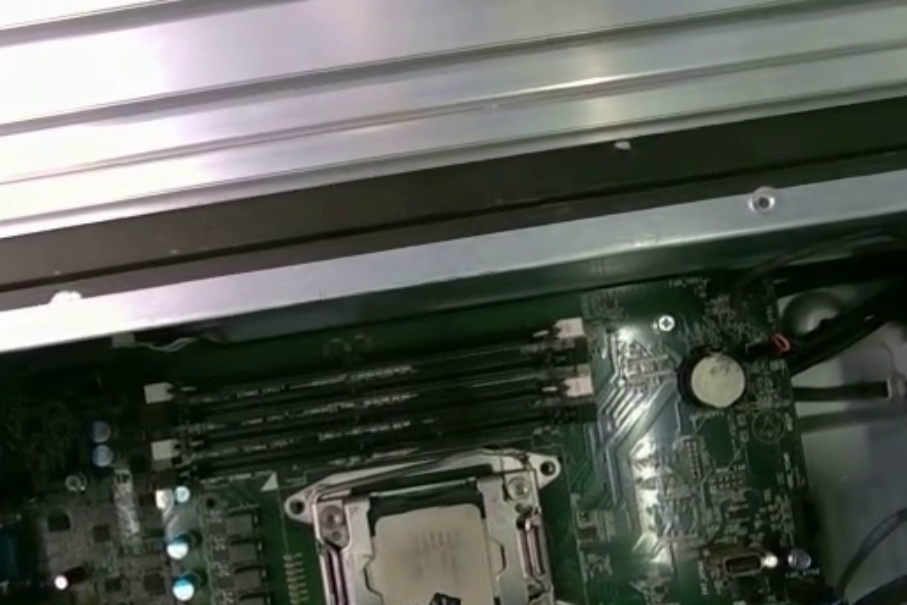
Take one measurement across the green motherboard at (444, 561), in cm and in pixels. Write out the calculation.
True size ≈ 28.5 cm
Edges: (48, 603), (803, 523)
Apparent size = √((803 − 48)² + (603 − 523)²) = 759 px
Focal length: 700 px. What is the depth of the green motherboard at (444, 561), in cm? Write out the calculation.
Depth = focal length × true size / apparent size = 700 × 28.5 / 759 = 26.3 cm
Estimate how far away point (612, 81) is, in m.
0.290
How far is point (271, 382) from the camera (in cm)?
26.5
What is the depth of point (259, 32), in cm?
29.3
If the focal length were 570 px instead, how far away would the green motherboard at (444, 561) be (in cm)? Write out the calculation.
Depth = focal length × true size / apparent size = 570 × 28.5 / 759 = 21.4 cm
